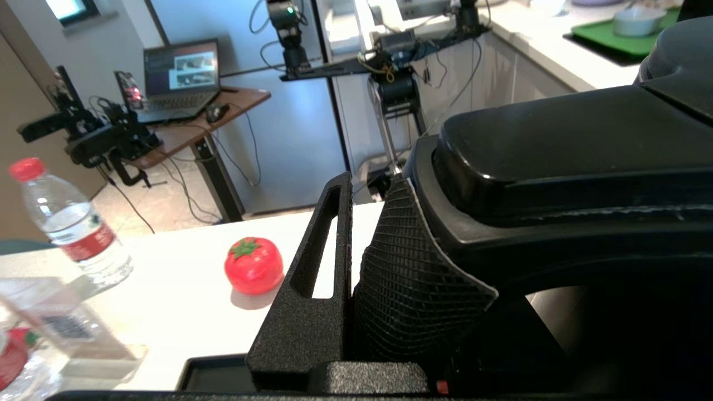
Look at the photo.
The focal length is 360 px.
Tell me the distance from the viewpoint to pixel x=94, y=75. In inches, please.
About 107.8 inches from the camera.
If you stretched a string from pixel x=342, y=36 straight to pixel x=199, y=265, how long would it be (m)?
I'd say 1.223 meters.
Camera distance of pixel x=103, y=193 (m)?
2.406 meters, roughly.
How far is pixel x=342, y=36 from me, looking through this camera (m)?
I'd estimate 1.478 meters.
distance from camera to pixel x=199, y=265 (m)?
The depth is 0.555 meters.
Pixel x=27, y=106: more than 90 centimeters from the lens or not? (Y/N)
Y
